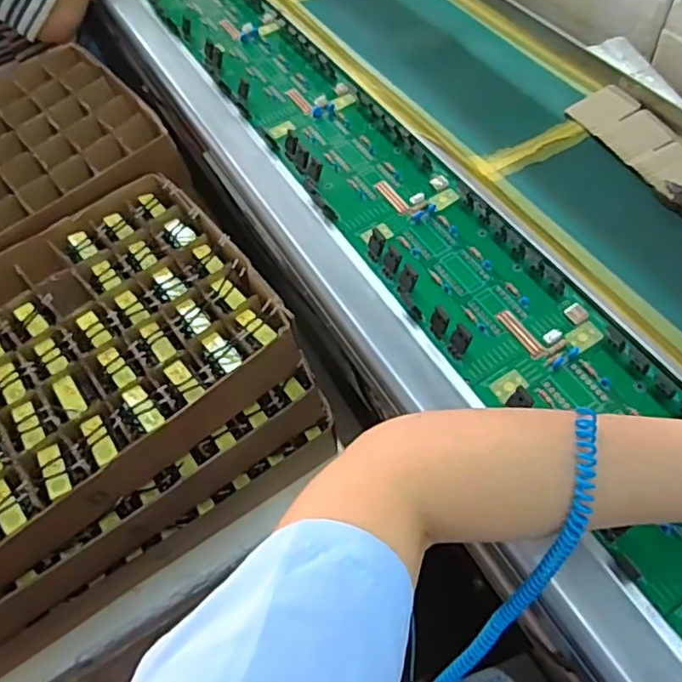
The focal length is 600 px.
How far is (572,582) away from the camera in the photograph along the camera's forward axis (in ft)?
1.194

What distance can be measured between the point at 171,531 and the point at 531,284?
0.401m

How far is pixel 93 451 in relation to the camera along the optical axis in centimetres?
49.1

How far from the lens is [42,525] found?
0.481 m

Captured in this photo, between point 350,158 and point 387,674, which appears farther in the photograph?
point 350,158

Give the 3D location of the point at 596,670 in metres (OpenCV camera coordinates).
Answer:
(0.146, 0.186, 0.353)

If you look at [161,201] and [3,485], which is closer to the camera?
[3,485]

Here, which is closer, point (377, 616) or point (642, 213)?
point (377, 616)

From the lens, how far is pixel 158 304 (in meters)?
0.551

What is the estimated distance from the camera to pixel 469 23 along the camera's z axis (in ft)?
2.224

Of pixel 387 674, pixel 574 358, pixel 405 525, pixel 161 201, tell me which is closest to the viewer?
pixel 387 674

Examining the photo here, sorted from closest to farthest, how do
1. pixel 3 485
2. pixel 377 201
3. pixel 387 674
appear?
pixel 387 674 < pixel 3 485 < pixel 377 201

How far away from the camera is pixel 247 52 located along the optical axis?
2.279ft

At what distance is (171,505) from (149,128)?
1.283 ft

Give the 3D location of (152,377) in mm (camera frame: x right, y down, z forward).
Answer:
(-154, 27, 514)

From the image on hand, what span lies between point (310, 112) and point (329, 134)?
46mm

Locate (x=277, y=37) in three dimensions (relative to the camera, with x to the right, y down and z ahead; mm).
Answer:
(-77, -372, 712)

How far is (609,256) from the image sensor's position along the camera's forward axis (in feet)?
1.577

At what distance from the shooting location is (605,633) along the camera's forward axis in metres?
0.346

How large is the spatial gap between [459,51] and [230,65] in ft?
0.865

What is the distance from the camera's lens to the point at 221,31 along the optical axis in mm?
727

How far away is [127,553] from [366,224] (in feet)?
1.208

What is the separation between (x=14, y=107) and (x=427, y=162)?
49.5 cm
